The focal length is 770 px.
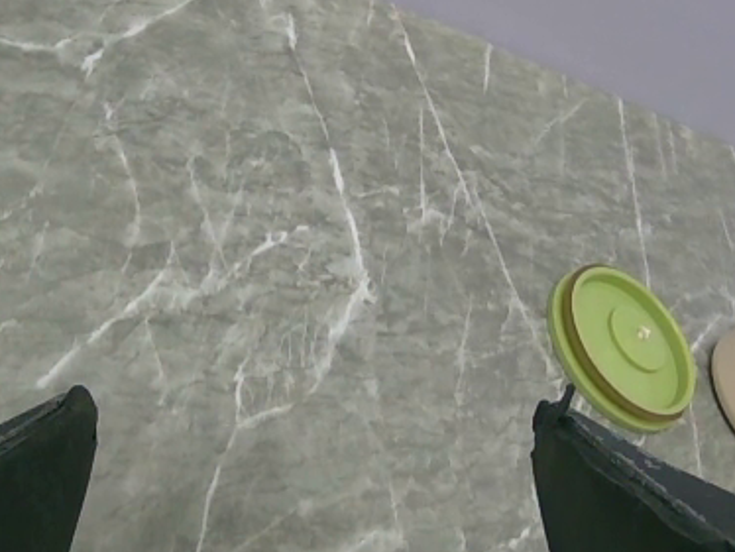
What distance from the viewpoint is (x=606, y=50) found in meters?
0.657

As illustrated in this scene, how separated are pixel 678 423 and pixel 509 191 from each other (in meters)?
0.187

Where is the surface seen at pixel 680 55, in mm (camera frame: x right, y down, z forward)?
(267, -187, 675)

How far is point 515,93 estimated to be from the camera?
0.606 metres

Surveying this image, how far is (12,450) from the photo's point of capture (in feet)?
0.366

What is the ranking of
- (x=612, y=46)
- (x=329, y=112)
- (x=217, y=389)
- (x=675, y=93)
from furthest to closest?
(x=675, y=93) > (x=612, y=46) > (x=329, y=112) > (x=217, y=389)

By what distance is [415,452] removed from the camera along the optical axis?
0.371 meters

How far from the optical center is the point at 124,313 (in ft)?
1.077

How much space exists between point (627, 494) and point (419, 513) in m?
0.268

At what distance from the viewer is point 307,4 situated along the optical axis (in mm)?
522

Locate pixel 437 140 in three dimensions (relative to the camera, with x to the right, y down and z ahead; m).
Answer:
(0.046, -0.089, 0.518)

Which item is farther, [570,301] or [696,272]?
[696,272]

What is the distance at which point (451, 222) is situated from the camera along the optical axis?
47.9 centimetres

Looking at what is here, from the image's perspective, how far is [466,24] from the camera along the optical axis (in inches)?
24.11

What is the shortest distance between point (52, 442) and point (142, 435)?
0.604 ft

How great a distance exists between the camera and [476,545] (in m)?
0.360

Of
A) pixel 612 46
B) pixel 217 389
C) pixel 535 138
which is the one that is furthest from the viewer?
pixel 612 46

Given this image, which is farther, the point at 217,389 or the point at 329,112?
the point at 329,112

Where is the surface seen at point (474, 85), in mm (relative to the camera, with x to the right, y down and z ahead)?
(78, -140, 579)

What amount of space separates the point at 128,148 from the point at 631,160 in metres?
0.432

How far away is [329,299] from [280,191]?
6.7 cm

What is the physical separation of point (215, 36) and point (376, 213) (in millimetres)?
141

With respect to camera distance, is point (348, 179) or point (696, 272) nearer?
point (348, 179)
